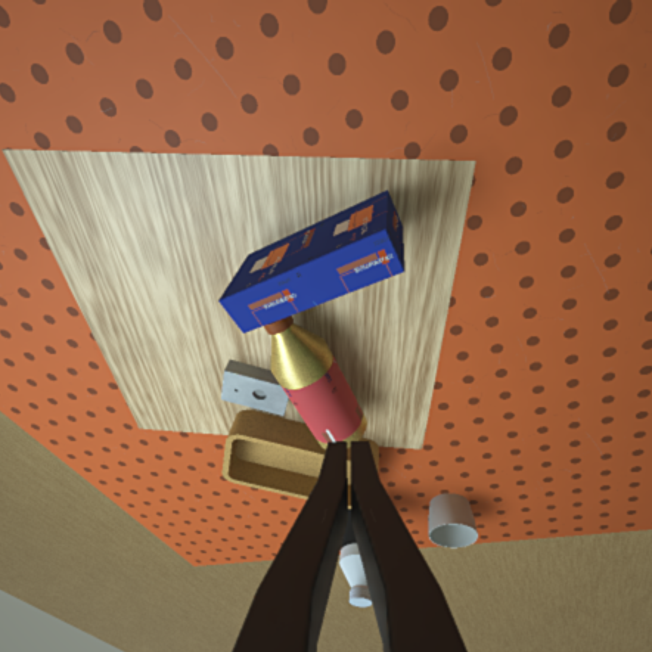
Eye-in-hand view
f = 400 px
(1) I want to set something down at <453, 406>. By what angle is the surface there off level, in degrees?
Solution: 0
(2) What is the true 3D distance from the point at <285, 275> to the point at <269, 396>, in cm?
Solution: 22.1
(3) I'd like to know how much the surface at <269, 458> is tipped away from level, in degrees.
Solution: 1
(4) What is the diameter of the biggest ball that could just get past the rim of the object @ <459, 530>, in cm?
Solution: 7.0
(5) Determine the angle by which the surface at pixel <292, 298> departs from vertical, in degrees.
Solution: 90
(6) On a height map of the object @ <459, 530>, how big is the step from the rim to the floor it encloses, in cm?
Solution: 4.4
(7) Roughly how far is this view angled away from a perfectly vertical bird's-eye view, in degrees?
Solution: 36
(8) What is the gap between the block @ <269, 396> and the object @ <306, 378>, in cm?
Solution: 0.6
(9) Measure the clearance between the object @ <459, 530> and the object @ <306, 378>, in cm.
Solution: 22.0
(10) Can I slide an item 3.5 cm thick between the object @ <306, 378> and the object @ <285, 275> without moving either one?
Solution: No
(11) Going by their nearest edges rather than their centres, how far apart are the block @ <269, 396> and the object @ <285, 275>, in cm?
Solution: 11.9
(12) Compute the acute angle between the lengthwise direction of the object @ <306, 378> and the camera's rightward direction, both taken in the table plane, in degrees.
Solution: 66
